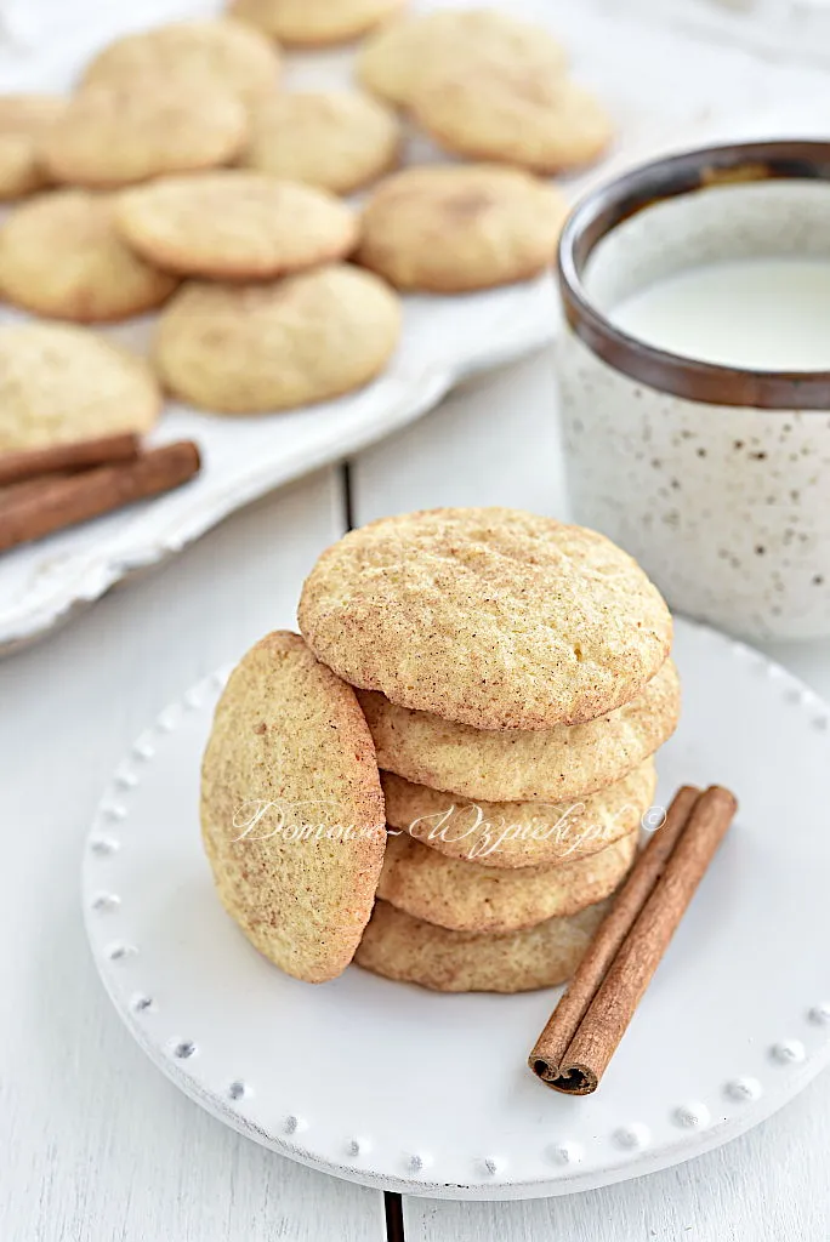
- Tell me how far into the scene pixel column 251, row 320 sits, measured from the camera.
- 62.9 cm
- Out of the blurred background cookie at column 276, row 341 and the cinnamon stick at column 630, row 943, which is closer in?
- The cinnamon stick
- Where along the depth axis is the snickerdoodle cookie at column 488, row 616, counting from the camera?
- 42.8 cm
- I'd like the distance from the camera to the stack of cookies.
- 42.6 cm
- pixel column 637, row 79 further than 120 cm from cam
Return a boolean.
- False
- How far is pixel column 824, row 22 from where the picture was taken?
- 81.2 cm
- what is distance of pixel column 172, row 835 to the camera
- 47.7 cm
